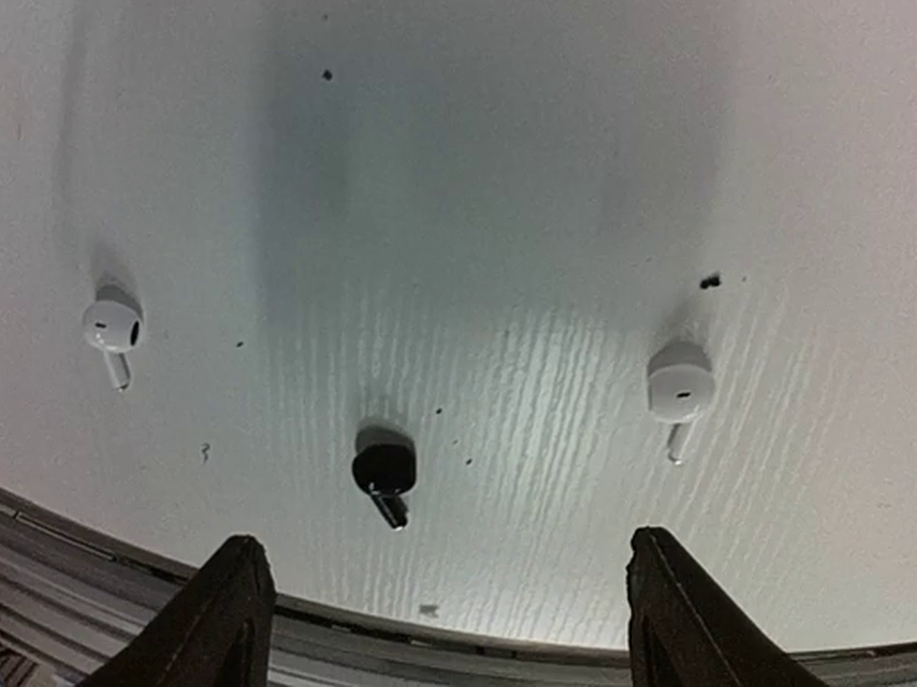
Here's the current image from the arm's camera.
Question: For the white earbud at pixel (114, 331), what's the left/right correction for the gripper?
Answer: 97 mm left to line up with the white earbud at pixel (114, 331).

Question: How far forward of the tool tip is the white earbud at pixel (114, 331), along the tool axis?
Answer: Something like 76 mm.

